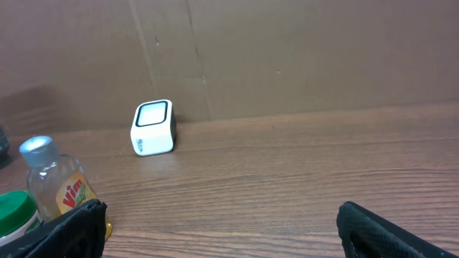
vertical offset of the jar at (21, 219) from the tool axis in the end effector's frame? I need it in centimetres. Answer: Down by 15.2 cm
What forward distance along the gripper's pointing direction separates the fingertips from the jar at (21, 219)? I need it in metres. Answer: 0.140 m
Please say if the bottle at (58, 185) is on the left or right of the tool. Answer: Left
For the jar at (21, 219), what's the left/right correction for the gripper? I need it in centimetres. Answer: Left by 25.7 cm
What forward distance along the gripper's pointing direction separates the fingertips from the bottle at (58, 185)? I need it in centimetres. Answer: 14.2 cm
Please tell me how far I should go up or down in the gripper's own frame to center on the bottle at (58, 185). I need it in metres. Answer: Down by 0.101 m
